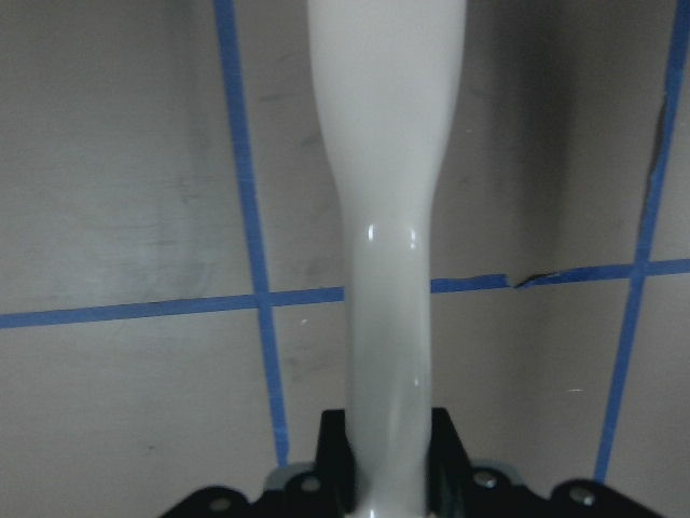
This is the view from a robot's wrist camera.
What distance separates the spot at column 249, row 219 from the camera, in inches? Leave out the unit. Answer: 11.4
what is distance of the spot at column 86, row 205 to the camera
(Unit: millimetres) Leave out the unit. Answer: 281
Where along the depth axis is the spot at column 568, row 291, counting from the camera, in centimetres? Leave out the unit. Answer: 31.6
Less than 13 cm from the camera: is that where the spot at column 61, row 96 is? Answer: no
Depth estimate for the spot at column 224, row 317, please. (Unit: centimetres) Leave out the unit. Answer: 31.4
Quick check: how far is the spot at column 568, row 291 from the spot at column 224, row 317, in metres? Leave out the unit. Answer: 0.217
